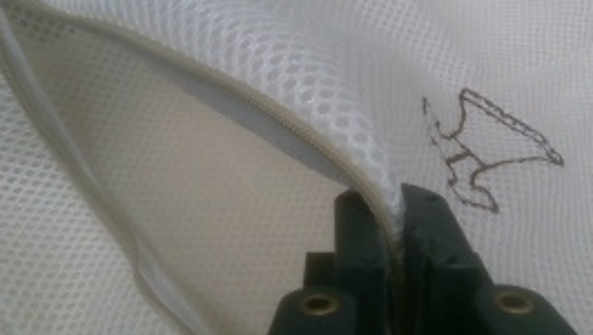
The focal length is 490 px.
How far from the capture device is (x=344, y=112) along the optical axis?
11.7 cm

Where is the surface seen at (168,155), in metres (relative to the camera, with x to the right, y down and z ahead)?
(-0.053, -0.005, 0.208)

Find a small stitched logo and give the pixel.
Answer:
(487, 152)

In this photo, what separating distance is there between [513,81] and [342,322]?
0.216 metres

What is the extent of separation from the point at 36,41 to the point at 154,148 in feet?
0.195

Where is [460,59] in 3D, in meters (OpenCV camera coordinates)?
(0.085, -0.056, 0.247)

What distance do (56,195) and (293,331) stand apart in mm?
167

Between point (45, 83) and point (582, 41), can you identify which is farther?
point (582, 41)

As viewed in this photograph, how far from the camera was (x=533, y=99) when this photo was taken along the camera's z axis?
0.238 metres

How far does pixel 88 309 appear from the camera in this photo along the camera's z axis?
0.183 m

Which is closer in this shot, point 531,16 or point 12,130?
point 12,130

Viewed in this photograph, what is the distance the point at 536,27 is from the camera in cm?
25.6

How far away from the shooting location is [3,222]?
0.195 meters

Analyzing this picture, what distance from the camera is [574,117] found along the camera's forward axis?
233 mm

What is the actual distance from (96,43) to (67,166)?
5.1 cm

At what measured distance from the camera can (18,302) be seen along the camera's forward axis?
18.4 centimetres

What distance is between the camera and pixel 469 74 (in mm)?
244
